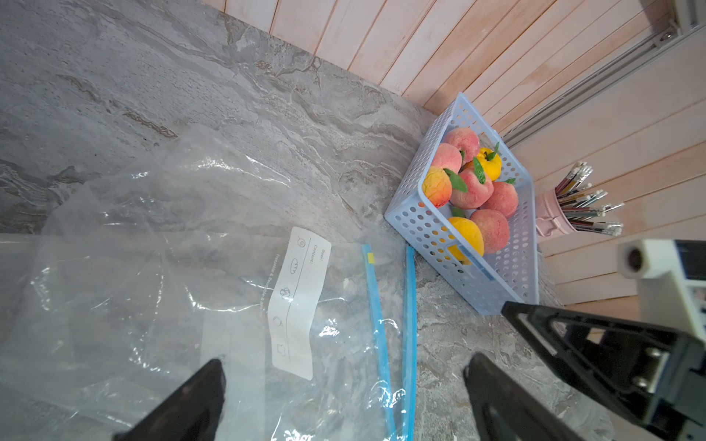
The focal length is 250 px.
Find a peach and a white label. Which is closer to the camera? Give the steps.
Peach: at (491, 222), depth ~ 41.6 cm
White label: at (302, 273), depth ~ 27.4 cm
Comparison: 27.4 < 41.6
Closer: white label
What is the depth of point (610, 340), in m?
0.179
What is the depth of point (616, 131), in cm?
54.9
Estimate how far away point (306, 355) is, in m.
0.245
